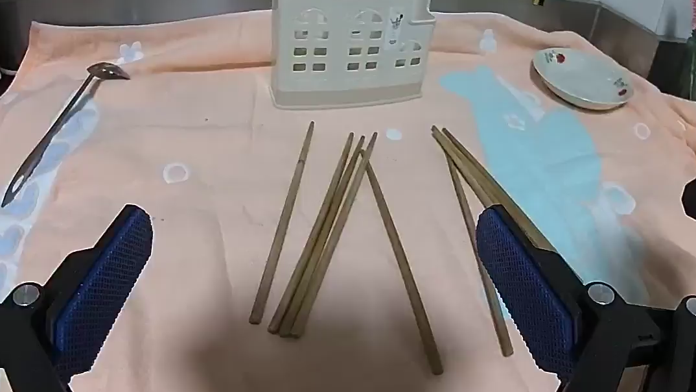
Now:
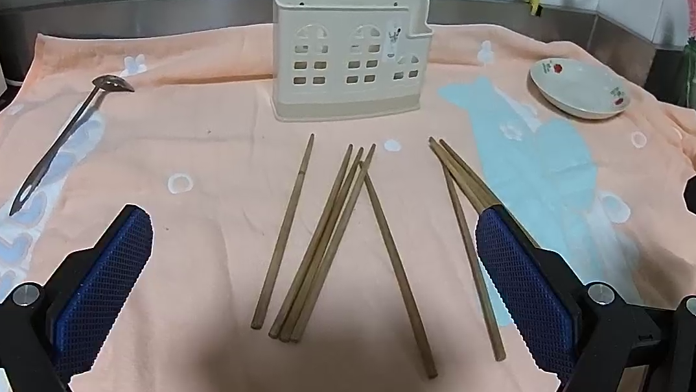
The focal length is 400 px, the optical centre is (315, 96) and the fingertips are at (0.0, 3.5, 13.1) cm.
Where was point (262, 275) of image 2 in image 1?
[261, 268]
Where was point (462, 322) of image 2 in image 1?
[467, 316]
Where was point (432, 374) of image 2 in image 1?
[437, 371]
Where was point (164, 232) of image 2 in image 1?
[160, 223]
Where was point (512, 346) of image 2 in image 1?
[518, 342]
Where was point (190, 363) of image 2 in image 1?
[186, 360]
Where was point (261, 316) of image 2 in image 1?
[259, 311]
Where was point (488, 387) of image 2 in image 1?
[494, 384]
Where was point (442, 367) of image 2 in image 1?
[447, 363]
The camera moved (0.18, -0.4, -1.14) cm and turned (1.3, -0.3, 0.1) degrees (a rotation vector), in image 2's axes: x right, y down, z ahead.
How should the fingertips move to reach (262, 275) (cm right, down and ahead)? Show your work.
Match in image 1: (261, 268)
Lens distortion: too large to triangulate
Depth ≈ 28.6 cm
Right of the camera ≈ -4.1 cm
Down from the camera ≈ 13.9 cm
Offset = (right, down, depth) − fingertips = (-4.1, 13.9, 28.6) − (0.0, 3.5, 13.1) = (-4.1, 10.4, 15.5) cm
Between the fingers? no
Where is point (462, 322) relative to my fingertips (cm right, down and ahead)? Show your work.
Match in image 1: (467, 316)
Lens distortion: significant, but it mostly cancels in the depth
Without the rotation = (467, 316) rotated by (-1.3, 0.3, -0.1) degrees = (472, 328)
Parallax in x = 472 − 462 = 10 px
Pixels from centre = 472 − 315 = 157 px
Depth = (focal length × move right − pixels from centre × move ahead) / parallax = (400 × 0.18 − 157 × (-1.14)) / 10 = (72 − (-178.98)) / 10 = 250.98 / 10 = 25.1 cm
Right of the camera ≈ 11.1 cm
Down from the camera ≈ 17.0 cm
Offset = (right, down, depth) − fingertips = (11.1, 17.0, 25.1) − (0.0, 3.5, 13.1) = (11.1, 13.5, 12.0) cm
Between the fingers? no
